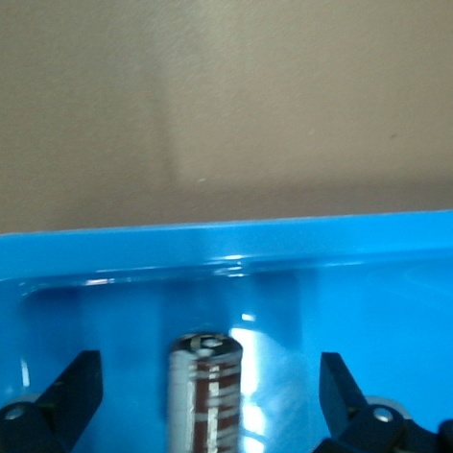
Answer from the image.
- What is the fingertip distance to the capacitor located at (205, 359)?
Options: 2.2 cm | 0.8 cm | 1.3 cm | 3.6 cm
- 3.6 cm
